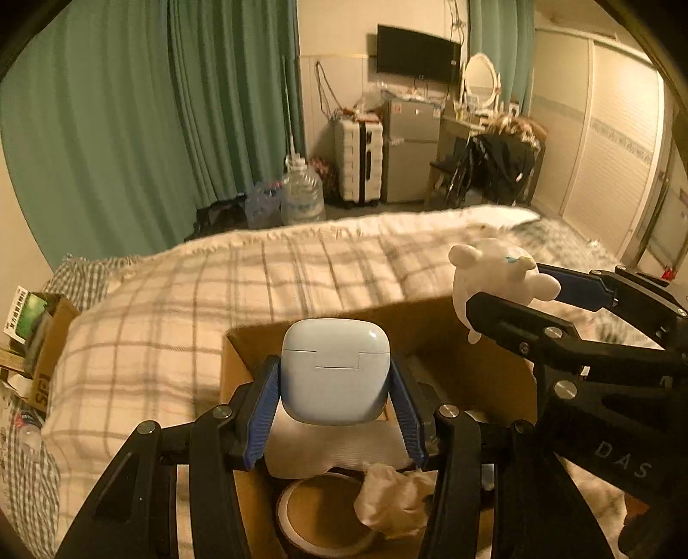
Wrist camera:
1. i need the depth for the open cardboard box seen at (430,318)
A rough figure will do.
approximately 22 cm
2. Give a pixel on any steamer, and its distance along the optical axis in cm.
I can't see the steamer here.
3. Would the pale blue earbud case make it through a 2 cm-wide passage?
no
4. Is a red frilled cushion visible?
no
